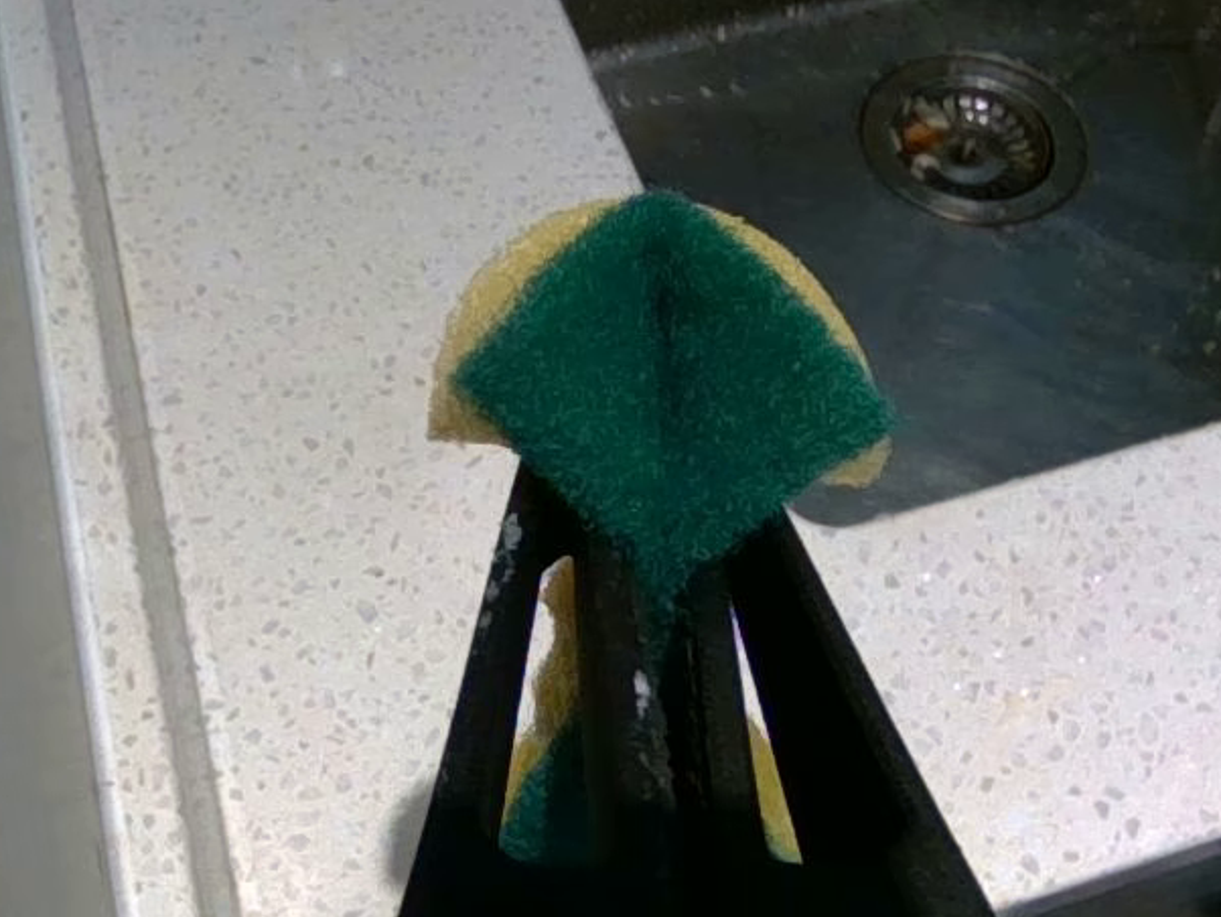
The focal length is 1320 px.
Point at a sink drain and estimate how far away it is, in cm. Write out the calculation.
Position in the image: (976, 147)
Opposite edges: (863, 138), (1084, 138)
Apparent size = 1084 - 863 = 221 px
True size: about 11.7 cm
Distance = focal length * true size / apparent size = 1320 * 11.7 / 221 = 69.9 cm
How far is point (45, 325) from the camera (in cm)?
31.8
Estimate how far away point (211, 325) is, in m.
0.375
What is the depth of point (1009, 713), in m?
0.314
